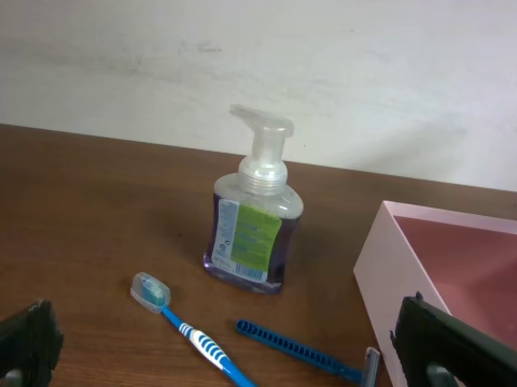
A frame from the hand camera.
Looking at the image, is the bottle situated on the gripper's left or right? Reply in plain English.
To line up with the bottle, the gripper must shift right.

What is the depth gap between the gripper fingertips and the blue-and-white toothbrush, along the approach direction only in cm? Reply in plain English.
Depth-wise, along the approach, the blue-and-white toothbrush lies in front of the fingers by 16.3 cm.

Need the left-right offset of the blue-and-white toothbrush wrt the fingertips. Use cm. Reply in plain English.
Relative to the jaws, the side-to-side position of the blue-and-white toothbrush is 7.0 cm to the left.

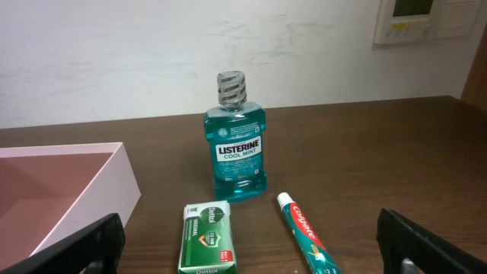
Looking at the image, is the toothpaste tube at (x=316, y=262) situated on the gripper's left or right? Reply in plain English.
To line up with the toothpaste tube at (x=316, y=262), the gripper must shift right.

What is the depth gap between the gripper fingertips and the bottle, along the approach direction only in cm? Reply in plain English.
Depth-wise, along the approach, the bottle lies in front of the fingers by 19.6 cm.

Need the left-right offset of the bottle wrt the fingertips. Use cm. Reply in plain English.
Relative to the jaws, the side-to-side position of the bottle is 1.0 cm to the left.

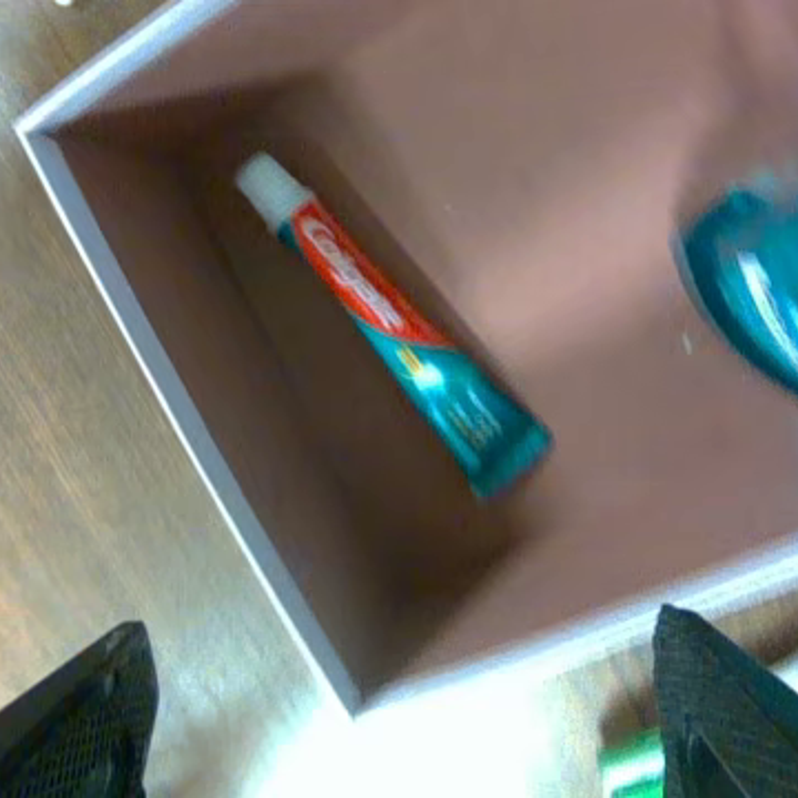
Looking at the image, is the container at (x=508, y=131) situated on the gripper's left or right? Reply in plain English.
To line up with the container at (x=508, y=131), the gripper must shift right.

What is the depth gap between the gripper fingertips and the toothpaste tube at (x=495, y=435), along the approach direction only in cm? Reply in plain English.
Depth-wise, along the approach, the toothpaste tube at (x=495, y=435) lies in front of the fingers by 16.5 cm.

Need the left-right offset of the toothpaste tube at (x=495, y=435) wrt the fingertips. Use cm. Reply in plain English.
Relative to the jaws, the side-to-side position of the toothpaste tube at (x=495, y=435) is 4.3 cm to the right.

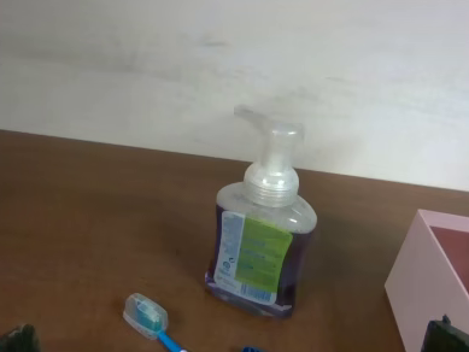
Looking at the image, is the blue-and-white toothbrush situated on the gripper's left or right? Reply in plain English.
To line up with the blue-and-white toothbrush, the gripper must shift left.

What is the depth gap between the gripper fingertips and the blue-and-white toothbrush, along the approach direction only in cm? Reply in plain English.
Depth-wise, along the approach, the blue-and-white toothbrush lies in front of the fingers by 16.3 cm.

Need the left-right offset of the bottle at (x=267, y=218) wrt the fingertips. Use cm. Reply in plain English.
Relative to the jaws, the side-to-side position of the bottle at (x=267, y=218) is 2.4 cm to the right.

